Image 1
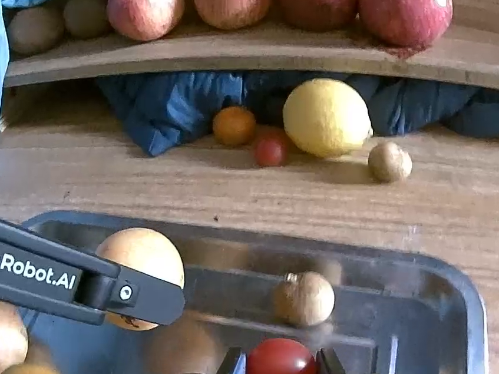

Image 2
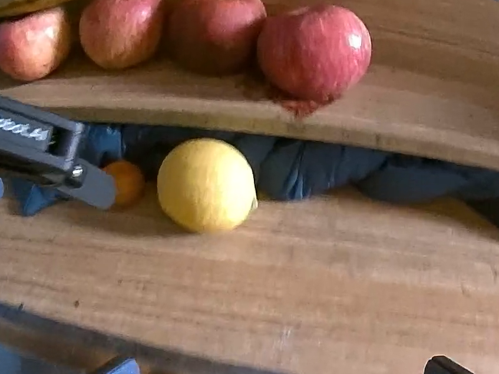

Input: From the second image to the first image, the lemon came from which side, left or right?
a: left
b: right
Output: a
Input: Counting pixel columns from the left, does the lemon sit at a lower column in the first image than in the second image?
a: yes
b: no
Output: b
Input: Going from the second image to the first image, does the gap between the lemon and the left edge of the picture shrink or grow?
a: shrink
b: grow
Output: b
